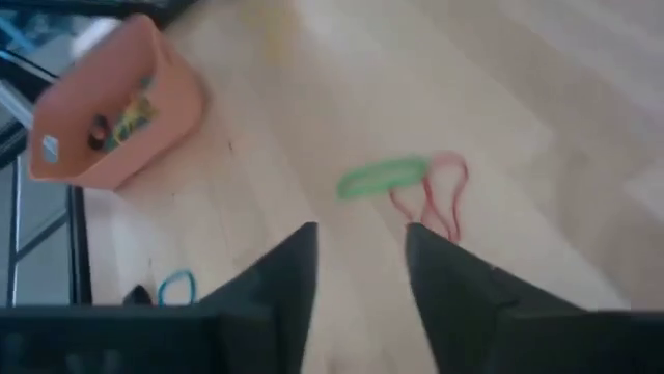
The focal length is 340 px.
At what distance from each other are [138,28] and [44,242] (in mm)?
2110

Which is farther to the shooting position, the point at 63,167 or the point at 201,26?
the point at 201,26

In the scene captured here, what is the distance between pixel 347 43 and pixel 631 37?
0.235 meters

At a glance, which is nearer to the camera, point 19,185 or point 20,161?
point 20,161

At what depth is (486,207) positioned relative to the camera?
0.803ft

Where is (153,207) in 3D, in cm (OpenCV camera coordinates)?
(-20.7, 2.4, 39.2)

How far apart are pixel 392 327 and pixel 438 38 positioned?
0.254m

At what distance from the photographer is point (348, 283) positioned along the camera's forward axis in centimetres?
26.7

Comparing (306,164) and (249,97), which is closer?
(306,164)

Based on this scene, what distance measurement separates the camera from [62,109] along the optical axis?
0.435 meters

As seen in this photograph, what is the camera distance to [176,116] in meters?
0.374

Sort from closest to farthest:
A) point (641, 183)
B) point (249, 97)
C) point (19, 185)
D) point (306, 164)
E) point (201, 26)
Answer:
point (641, 183), point (306, 164), point (249, 97), point (201, 26), point (19, 185)

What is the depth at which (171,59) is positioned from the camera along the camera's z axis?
373 mm

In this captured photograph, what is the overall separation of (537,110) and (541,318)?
0.253 m

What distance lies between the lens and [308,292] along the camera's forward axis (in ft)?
0.273

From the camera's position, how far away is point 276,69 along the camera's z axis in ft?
1.269

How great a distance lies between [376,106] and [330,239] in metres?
0.129

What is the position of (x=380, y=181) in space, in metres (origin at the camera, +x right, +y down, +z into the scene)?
(0.042, -0.005, 0.286)

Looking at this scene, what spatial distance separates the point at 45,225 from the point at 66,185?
1.976m

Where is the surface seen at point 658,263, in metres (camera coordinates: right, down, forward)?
(0.192, 0.045, 0.196)

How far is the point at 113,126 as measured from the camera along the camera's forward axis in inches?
18.39

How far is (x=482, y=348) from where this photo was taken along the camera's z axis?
62 millimetres

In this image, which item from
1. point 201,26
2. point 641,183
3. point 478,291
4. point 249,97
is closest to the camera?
point 478,291
